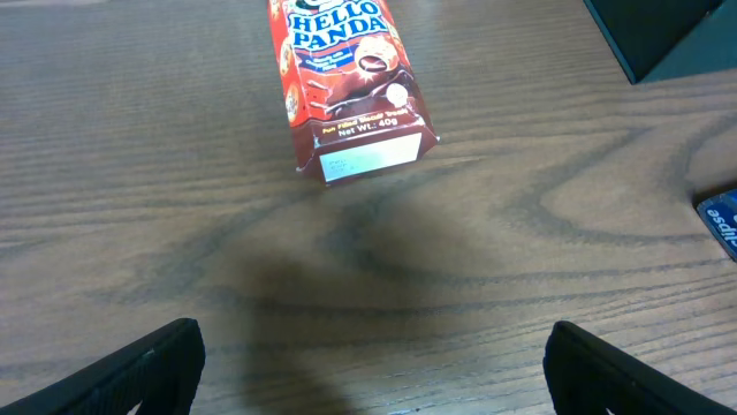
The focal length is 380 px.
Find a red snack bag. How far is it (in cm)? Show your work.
Location: (357, 111)
Opposite edges: (284, 94), (411, 70)
Span in pixels = √((411 - 284)² + (94 - 70)²) = 129 px
Actual span ≈ 7.1 cm
Distance = focal length × actual span / span in pixels = 380 × 7.1 / 129 = 20.9 cm
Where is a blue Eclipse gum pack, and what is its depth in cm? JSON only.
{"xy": [717, 208], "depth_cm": 21.4}
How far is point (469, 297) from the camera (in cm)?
20.1
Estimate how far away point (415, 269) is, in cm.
20.6
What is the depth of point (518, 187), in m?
0.225
